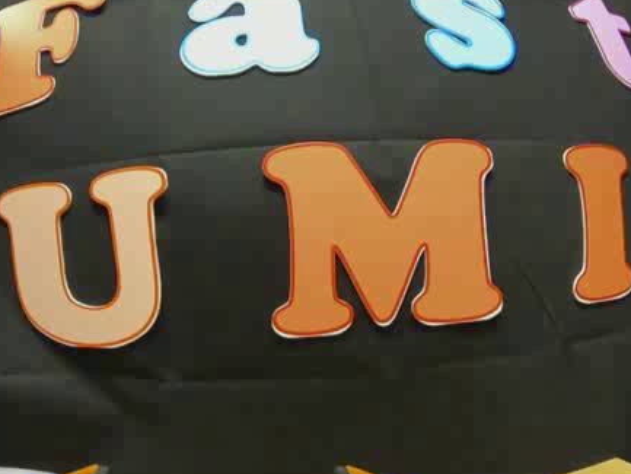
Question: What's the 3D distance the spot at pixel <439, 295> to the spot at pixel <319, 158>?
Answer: 26 centimetres.

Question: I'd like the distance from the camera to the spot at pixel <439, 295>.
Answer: 62 centimetres.

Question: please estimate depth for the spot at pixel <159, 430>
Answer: 57 centimetres.

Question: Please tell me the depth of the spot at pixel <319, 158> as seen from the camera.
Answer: 62 centimetres.

